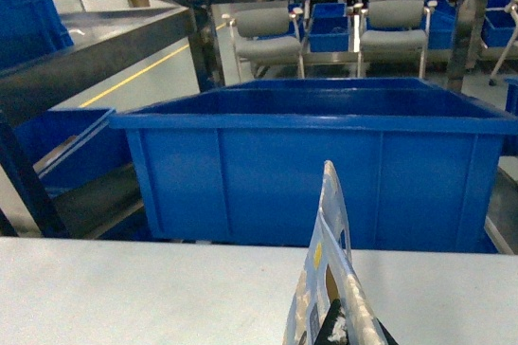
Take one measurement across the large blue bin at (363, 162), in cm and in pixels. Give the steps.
Physical span ≈ 43.6 cm
Opposite edges: (132, 154), (496, 167)
Span in pixels = √((496 − 132)² + (167 − 154)²) = 364 px
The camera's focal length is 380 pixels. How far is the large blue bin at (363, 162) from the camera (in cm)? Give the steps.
Distance from the camera = focal length × physical span / span in pixels = 380 × 43.6 / 364 = 45.5 cm
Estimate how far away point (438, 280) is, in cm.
37.1
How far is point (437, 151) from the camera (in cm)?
41.7
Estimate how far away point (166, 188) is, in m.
0.493
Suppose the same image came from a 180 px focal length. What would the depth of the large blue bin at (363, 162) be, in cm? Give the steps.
Distance from the camera = focal length × physical span / span in pixels = 180 × 43.6 / 364 = 21.6 cm
